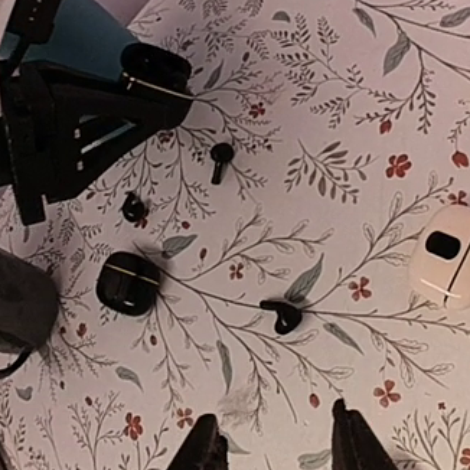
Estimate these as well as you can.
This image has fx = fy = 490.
If the photo were mistakenly rotated 180 degrees and then flipped top-to-bottom, which side of centre would the charging case located at (457, 255) be on, right or left? left
To get the charging case located at (457, 255) out of the picture by the shortest sideways route, do I slide it left or right? right
